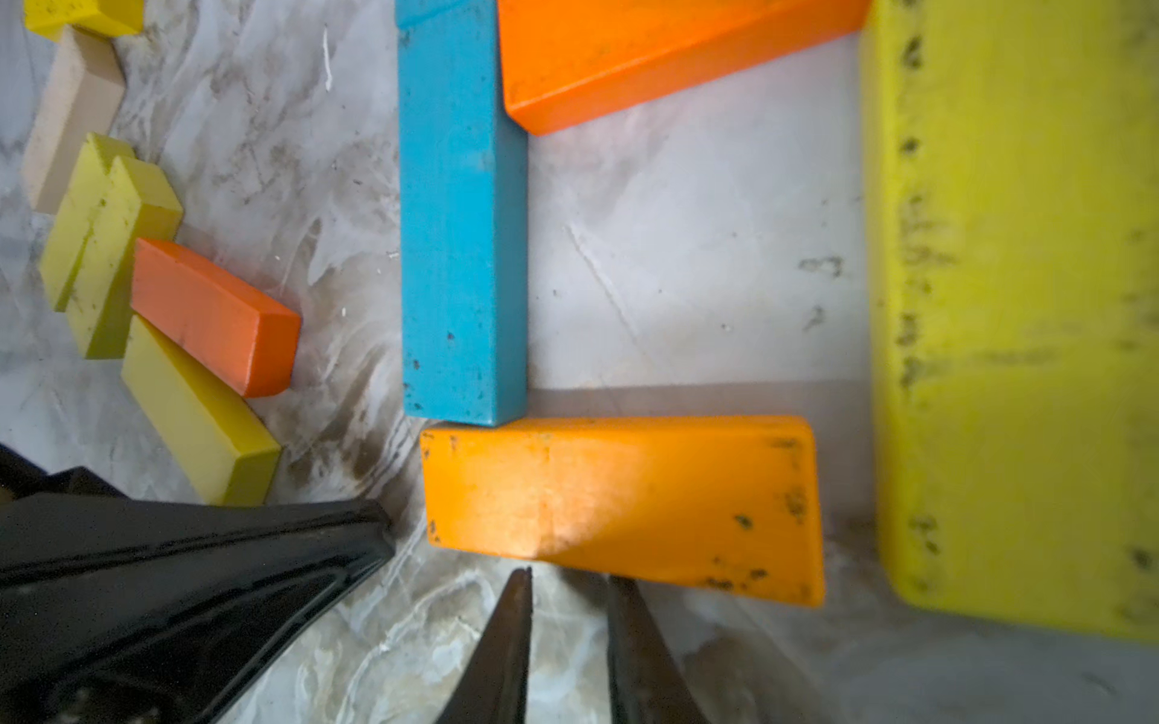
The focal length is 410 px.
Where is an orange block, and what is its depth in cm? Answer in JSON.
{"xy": [682, 501], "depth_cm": 7.4}
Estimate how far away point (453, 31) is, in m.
0.092
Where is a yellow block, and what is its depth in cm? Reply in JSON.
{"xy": [1012, 99], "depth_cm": 5.4}
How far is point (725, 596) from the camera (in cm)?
8.6
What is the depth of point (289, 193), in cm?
14.3
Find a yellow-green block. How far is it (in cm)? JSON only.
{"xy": [139, 212], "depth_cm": 16.3}
